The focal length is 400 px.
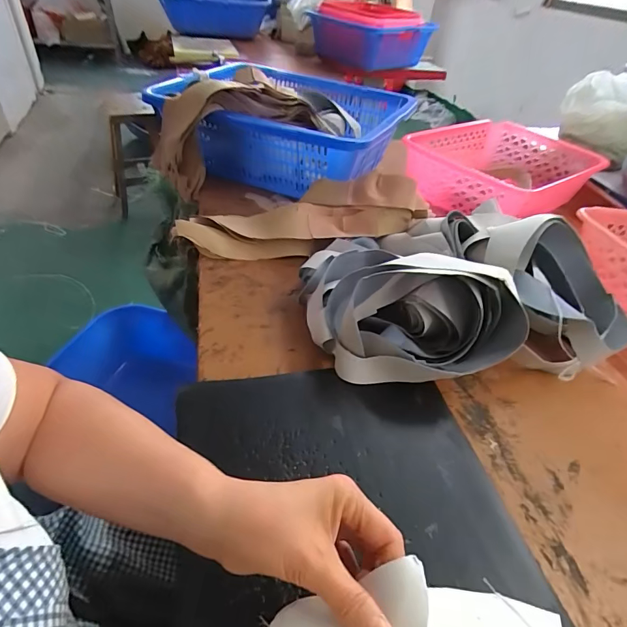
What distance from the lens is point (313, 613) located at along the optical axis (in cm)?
23.5

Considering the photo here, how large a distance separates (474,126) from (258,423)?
0.97 meters

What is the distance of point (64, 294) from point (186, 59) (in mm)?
945

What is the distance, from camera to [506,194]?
30.85 inches

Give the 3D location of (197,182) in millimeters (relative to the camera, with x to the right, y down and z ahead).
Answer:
(-241, -271, 837)

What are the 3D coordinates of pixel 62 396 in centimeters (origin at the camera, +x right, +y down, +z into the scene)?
(-21.2, 7.0, 33.6)

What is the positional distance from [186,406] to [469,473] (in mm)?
320

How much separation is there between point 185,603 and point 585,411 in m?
0.53

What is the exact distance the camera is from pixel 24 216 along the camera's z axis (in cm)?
180.2

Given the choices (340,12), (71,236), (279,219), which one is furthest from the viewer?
(71,236)

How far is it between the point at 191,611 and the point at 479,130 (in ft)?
3.79

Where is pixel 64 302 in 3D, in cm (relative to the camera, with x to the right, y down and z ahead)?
(-87.6, -3.8, 140.7)

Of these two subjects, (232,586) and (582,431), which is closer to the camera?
(232,586)

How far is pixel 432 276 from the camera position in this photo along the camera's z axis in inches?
20.24

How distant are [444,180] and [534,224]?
367 millimetres

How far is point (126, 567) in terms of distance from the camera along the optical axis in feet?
1.33

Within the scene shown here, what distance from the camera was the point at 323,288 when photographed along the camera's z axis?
1.892 ft

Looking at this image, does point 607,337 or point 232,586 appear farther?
point 607,337

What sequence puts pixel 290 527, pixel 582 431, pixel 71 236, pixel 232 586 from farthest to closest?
pixel 71 236 > pixel 582 431 > pixel 232 586 > pixel 290 527

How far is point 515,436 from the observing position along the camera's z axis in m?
0.48

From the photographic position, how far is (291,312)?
1.977ft

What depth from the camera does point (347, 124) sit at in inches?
38.75
